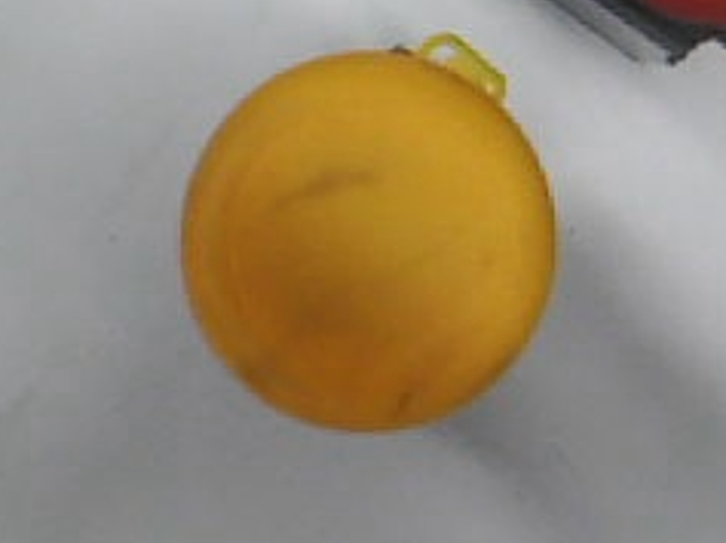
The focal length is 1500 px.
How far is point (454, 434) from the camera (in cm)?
22.3
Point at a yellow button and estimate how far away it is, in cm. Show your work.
Pixel: (369, 225)
Endpoints: (337, 55), (399, 427)
Apparent span = √((399 - 337)² + (427 - 55)²) = 377 px
True span ≈ 3.8 cm
Depth = focal length × true span / apparent span = 1500 × 3.8 / 377 = 15.1 cm
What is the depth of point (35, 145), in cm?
22.2
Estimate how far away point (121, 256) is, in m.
0.222
